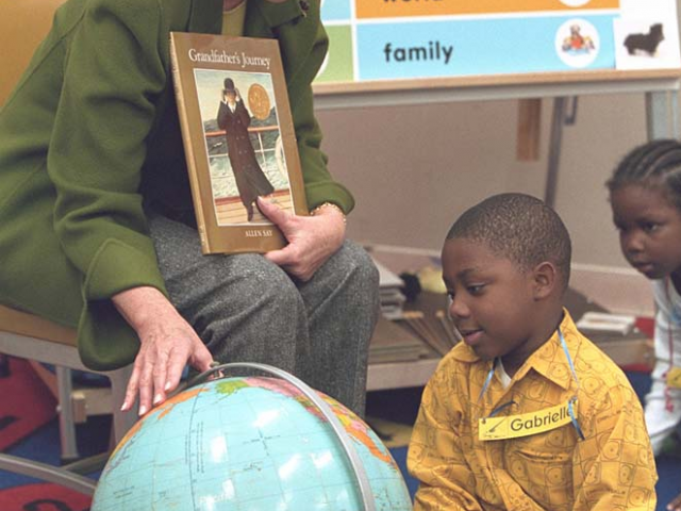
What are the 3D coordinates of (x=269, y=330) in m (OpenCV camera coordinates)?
(-0.11, 0.12, 1.69)

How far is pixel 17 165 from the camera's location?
1.87 metres

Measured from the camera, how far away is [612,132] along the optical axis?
164 inches

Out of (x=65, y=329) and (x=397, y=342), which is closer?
(x=65, y=329)

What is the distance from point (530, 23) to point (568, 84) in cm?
19

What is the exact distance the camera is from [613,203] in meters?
2.38

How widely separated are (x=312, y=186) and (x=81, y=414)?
3.60ft

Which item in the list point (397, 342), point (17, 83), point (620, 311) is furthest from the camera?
point (620, 311)

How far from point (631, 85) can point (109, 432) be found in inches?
66.1

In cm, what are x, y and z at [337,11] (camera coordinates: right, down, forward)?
(-1, -61, 267)

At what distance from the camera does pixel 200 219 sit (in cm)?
176

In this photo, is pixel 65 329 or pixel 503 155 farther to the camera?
pixel 503 155

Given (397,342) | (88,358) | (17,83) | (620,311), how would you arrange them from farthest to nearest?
1. (620,311)
2. (397,342)
3. (17,83)
4. (88,358)

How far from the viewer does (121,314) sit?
1702mm

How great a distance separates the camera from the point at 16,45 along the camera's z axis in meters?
2.16

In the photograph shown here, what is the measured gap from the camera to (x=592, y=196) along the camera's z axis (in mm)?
4258

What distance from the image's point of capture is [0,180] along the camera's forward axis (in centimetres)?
188

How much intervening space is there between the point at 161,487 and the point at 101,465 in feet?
4.24

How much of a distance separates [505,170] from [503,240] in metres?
2.66

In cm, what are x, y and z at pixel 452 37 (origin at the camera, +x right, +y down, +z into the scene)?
(28, -55, 271)

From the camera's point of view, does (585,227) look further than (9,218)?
Yes

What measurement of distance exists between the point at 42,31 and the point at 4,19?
0.08 metres

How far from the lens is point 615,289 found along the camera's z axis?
167 inches
